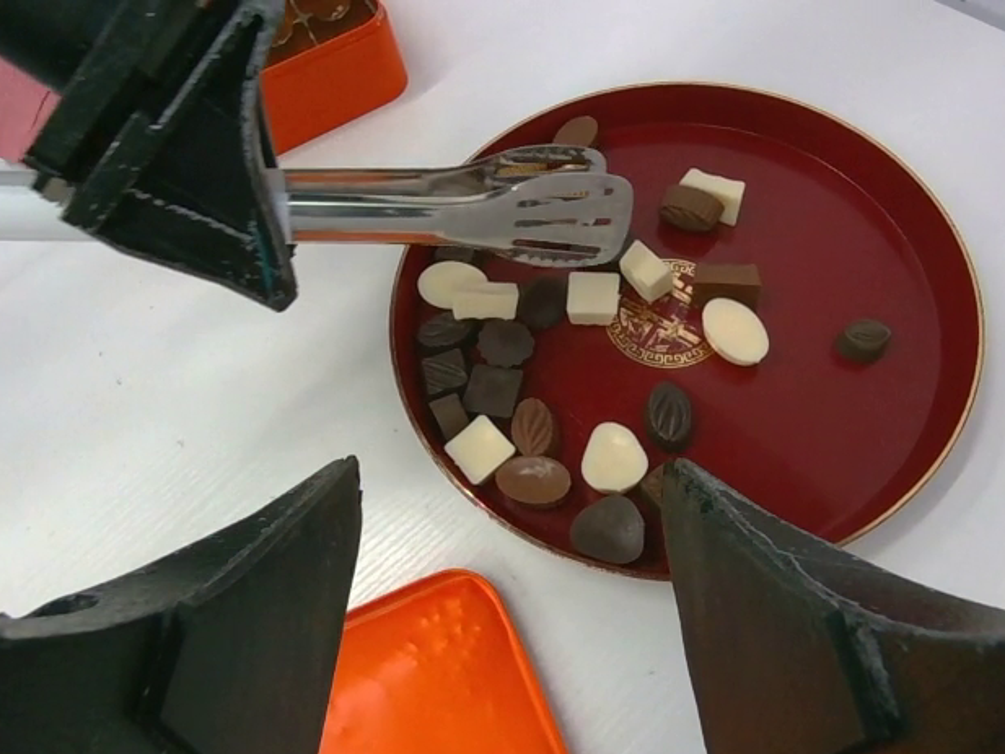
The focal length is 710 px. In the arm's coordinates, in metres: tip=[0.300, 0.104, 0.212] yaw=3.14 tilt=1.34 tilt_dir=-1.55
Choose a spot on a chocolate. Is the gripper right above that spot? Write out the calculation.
Chocolate: pixel (608, 525)
Spot straight below the gripper: (565, 617)
Error right in the image ≈ 0.022 m
Error up in the image ≈ 0.037 m
Image right, in the arm's axes = (cos(yaw), sin(yaw)) = (cos(3.14), sin(3.14)) = (-1.000, 0.002)
Image up, in the arm's axes = (-sin(yaw), cos(yaw)) = (-0.002, -1.000)
Move = error right * image right + error up * image up = 0.022 * (-1.000, 0.002) + 0.037 * (-0.002, -1.000) = (-0.022, -0.037) m
New position = tip + move = (0.300, 0.104) + (-0.022, -0.037) = (0.278, 0.067) m
Length of the move = sqrt((-0.022)^2 + (-0.037)^2) = 0.043 m
Lined up (within 0.02 m)? 0.043 >= 0.02, so no
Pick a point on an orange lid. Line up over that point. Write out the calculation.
Orange lid: pixel (440, 715)
Spot straight below the gripper: (565, 617)
Error right in the image ≈ -0.058 m
Error up in the image ≈ -0.042 m
Image right, in the arm's axes = (cos(yaw), sin(yaw)) = (cos(3.14), sin(3.14)) = (-1.000, 0.002)
Image up, in the arm's axes = (-sin(yaw), cos(yaw)) = (-0.002, -1.000)
Move = error right * image right + error up * image up = -0.058 * (-1.000, 0.002) + (-0.042) * (-0.002, -1.000) = (0.058, 0.042) m
New position = tip + move = (0.300, 0.104) + (0.058, 0.042) = (0.358, 0.146) m
Length of the move = sqrt(0.058^2 + 0.042^2) = 0.072 m
Lined up to begin with (within 0.02 m)? 0.072 >= 0.02, so no
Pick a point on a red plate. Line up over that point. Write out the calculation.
Red plate: pixel (828, 432)
Spot straight below the gripper: (565, 617)
Error right in the image ≈ 0.133 m
Error up in the image ≈ 0.084 m
Image right, in the arm's axes = (cos(yaw), sin(yaw)) = (cos(3.14), sin(3.14)) = (-1.000, 0.002)
Image up, in the arm's axes = (-sin(yaw), cos(yaw)) = (-0.002, -1.000)
Move = error right * image right + error up * image up = 0.133 * (-1.000, 0.002) + 0.084 * (-0.002, -1.000) = (-0.133, -0.084) m
New position = tip + move = (0.300, 0.104) + (-0.133, -0.084) = (0.167, 0.020) m
Length of the move = sqrt((-0.133)^2 + (-0.084)^2) = 0.157 m
Lined up to begin with (within 0.02 m)? 0.157 >= 0.02, so no
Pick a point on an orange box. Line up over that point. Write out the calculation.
Orange box: pixel (339, 80)
Spot straight below the gripper: (565, 617)
Error right in the image ≈ -0.136 m
Error up in the image ≈ 0.338 m
Image right, in the arm's axes = (cos(yaw), sin(yaw)) = (cos(3.14), sin(3.14)) = (-1.000, 0.002)
Image up, in the arm's axes = (-sin(yaw), cos(yaw)) = (-0.002, -1.000)
Move = error right * image right + error up * image up = -0.136 * (-1.000, 0.002) + 0.338 * (-0.002, -1.000) = (0.135, -0.338) m
New position = tip + move = (0.300, 0.104) + (0.135, -0.338) = (0.435, -0.234) m
Length of the move = sqrt(0.135^2 + (-0.338)^2) = 0.364 m
Lined up to begin with (within 0.02 m)? 0.364 >= 0.02, so no
